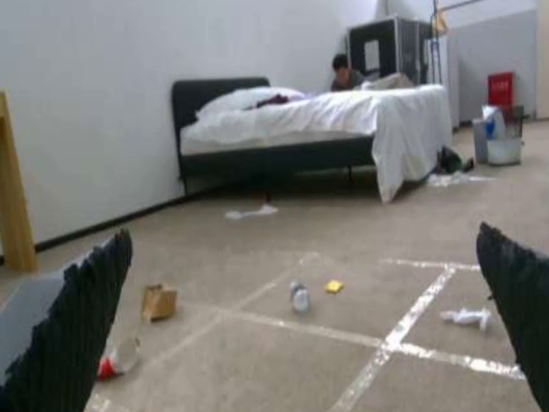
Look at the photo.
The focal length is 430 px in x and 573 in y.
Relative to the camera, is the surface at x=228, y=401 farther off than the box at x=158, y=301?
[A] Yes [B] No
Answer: [B] No
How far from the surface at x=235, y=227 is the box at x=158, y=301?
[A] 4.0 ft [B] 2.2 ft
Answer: [A] 4.0 ft
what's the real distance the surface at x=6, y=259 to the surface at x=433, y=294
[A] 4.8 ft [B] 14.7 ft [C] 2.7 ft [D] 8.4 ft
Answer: [D] 8.4 ft
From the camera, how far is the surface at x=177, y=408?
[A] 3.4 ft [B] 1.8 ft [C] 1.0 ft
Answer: [A] 3.4 ft
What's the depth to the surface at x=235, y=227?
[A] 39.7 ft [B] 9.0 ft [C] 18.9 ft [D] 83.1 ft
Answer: [B] 9.0 ft
